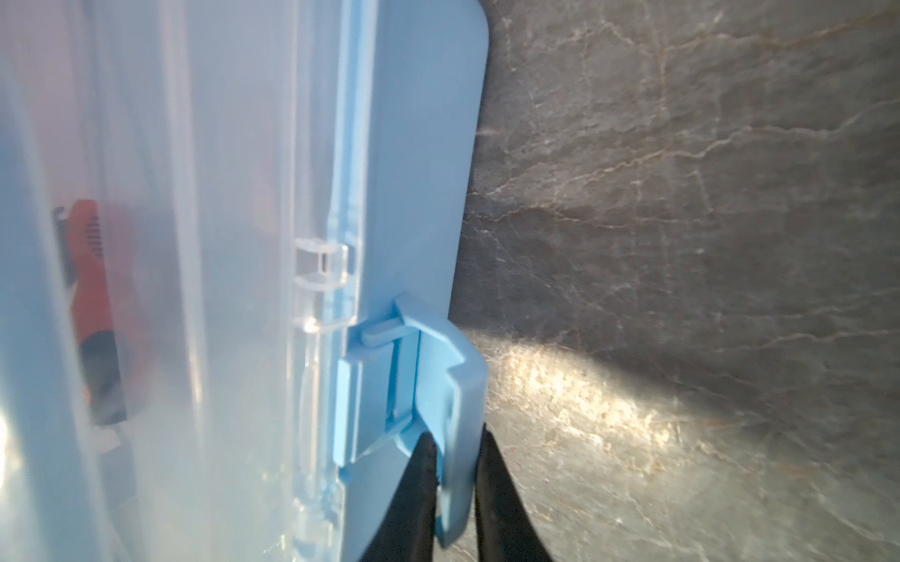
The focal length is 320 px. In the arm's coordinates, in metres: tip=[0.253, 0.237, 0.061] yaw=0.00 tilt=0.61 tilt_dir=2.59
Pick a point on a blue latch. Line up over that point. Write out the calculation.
Blue latch: at (410, 369)
Going straight down, the gripper lands at: (512, 381)
Error right in the picture ≈ -0.015 m
Error up in the picture ≈ 0.022 m
Picture right, in the arm's axes = (cos(yaw), sin(yaw)) = (cos(0.00), sin(0.00)) = (1.000, 0.000)
Picture up, in the arm's axes = (-sin(yaw), cos(yaw)) = (0.000, 1.000)
Move = error right × picture right + error up × picture up = -0.015 × (1.000, 0.000) + 0.022 × (0.000, 1.000) = (-0.015, 0.022) m
Goal = tip + move = (0.253, 0.237) + (-0.015, 0.022) = (0.238, 0.259) m
Length of the move = √((-0.015)² + 0.022²) = 0.027 m
Lined up to begin with (within 0.02 m)? 0.027 ≥ 0.02, so no
